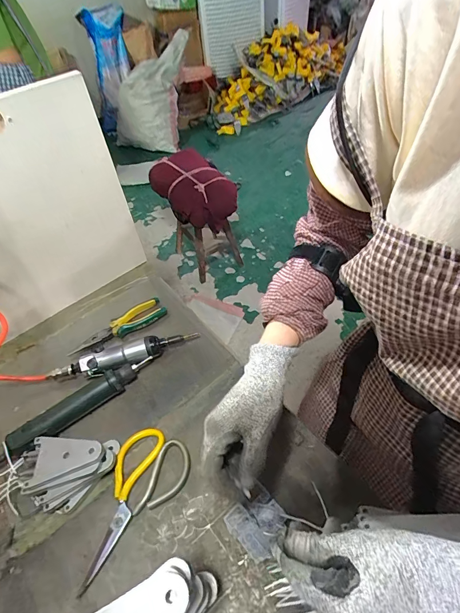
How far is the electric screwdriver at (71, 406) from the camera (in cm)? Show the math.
Opposite edges: (8, 451), (155, 357)
Physical span across the line of sight ≈ 29.5 cm
Apparent span = √((155 − 8)² + (451 − 357)²) = 174 px
Focal length ≈ 340 px
Depth = focal length × physical span ÷ apparent span = 340 × 29.5 ÷ 174 = 57.6 cm
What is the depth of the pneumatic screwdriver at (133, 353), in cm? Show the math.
Opposite edges: (49, 377), (199, 333)
Physical span across the line of sight ≈ 28.5 cm
Apparent span = √((199 − 49)² + (377 − 333)²) = 156 px
Depth = focal length × physical span ÷ apparent span = 340 × 28.5 ÷ 156 = 62.1 cm
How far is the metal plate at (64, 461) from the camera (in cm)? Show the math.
Opposite edges: (28, 482), (103, 451)
Physical span across the line of sight ≈ 11.7 cm
Apparent span = √((103 − 28)² + (482 − 451)²) = 81 px
Depth = focal length × physical span ÷ apparent span = 340 × 11.7 ÷ 81 = 49.1 cm
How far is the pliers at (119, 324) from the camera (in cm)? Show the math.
Opposite edges: (70, 355), (161, 305)
Physical span across the line of sight ≈ 20.6 cm
Apparent span = √((161 − 70)² + (355 − 305)²) = 104 px
Depth = focal length × physical span ÷ apparent span = 340 × 20.6 ÷ 104 = 67.3 cm
